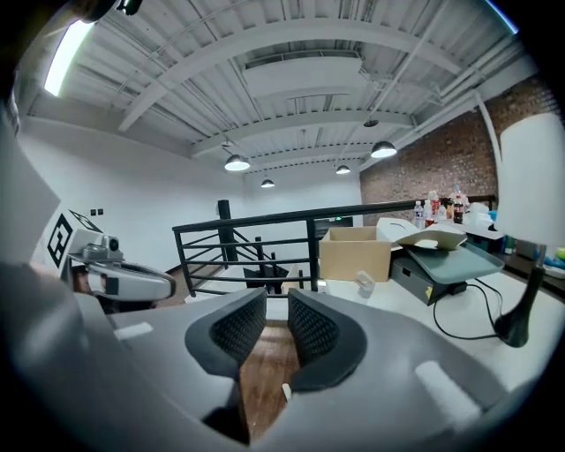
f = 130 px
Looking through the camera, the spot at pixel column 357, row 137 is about eleven feet away.
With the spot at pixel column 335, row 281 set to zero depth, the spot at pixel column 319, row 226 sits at nineteen feet.
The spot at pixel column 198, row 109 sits six feet from the camera.
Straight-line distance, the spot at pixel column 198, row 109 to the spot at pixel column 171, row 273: eleven feet.
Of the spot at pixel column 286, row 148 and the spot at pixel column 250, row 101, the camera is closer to the spot at pixel column 250, row 101.
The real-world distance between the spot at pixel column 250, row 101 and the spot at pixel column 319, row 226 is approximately eighteen feet.
